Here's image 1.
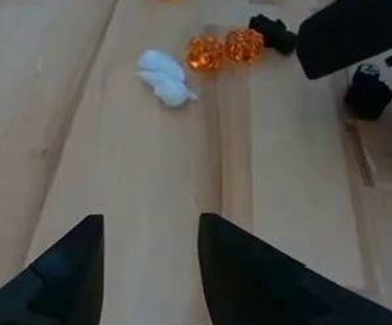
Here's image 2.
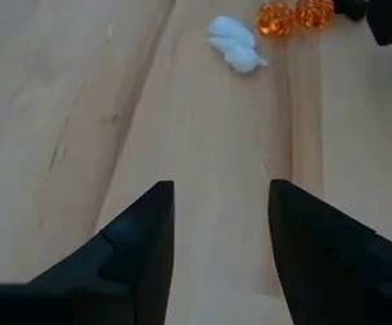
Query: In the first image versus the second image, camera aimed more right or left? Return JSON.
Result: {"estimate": "right"}
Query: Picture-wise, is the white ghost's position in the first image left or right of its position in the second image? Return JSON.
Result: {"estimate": "left"}
